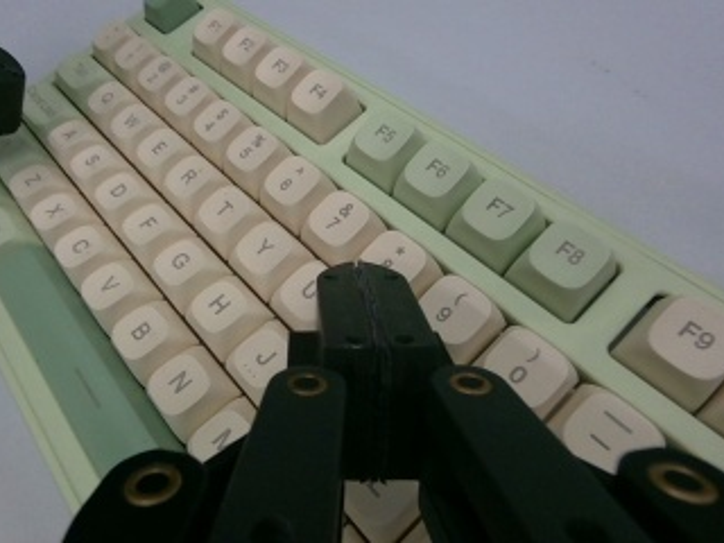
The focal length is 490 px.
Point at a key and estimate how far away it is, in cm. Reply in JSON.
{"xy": [686, 345], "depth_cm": 9.6}
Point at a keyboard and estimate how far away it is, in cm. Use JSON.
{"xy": [213, 168], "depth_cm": 15.0}
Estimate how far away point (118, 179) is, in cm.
15.6
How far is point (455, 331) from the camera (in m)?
0.108
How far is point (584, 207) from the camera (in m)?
0.158
